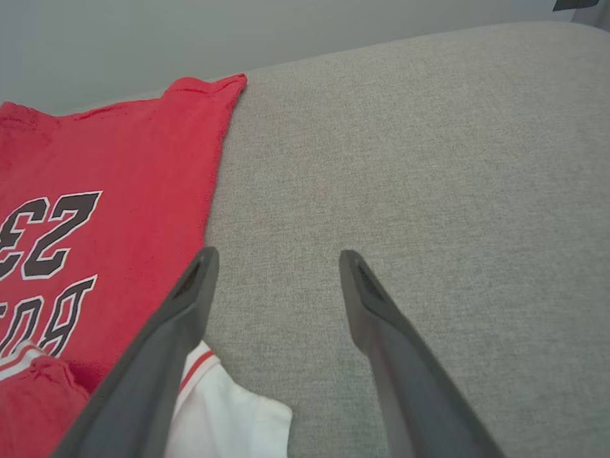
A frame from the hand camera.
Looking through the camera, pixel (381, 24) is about 50.1 cm away.
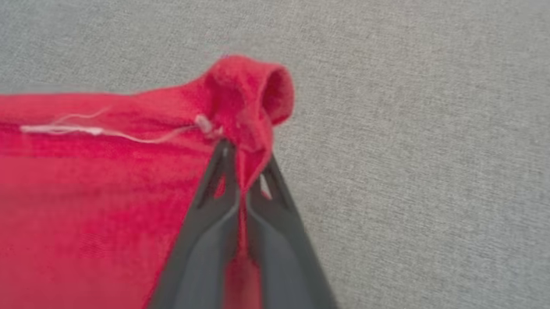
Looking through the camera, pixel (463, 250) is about 21.5 cm away.
